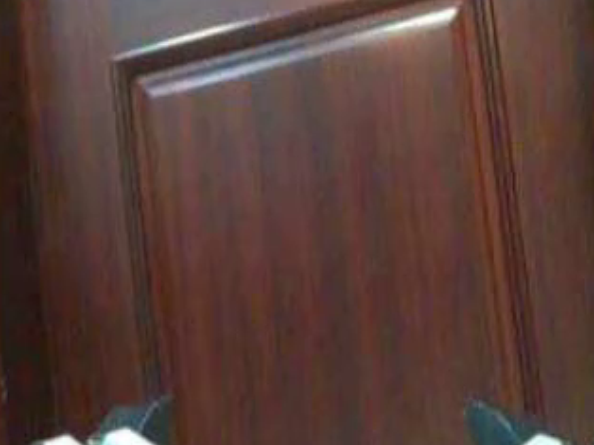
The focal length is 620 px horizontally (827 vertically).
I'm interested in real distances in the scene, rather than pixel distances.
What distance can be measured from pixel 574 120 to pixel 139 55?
510 millimetres

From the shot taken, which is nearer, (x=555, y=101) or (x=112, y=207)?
(x=555, y=101)

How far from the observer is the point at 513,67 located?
686mm

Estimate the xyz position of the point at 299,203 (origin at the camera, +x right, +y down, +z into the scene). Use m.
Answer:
(0.004, -0.017, 0.715)

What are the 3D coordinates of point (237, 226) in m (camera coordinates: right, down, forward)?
(-0.070, 0.003, 0.725)

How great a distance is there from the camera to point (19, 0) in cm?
76.1

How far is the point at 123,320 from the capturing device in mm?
737

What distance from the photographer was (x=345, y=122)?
71.1 cm

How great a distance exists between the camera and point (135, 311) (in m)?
0.736

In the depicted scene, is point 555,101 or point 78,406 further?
point 78,406

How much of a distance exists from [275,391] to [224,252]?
0.135m

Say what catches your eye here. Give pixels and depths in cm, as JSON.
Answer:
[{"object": "dark wooden door", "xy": [320, 182], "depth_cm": 71.3}]

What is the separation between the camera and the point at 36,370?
0.711 meters

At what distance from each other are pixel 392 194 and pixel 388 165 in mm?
25

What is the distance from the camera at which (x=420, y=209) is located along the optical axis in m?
0.696

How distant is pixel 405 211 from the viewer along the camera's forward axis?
698mm

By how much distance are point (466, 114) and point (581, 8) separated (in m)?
0.152
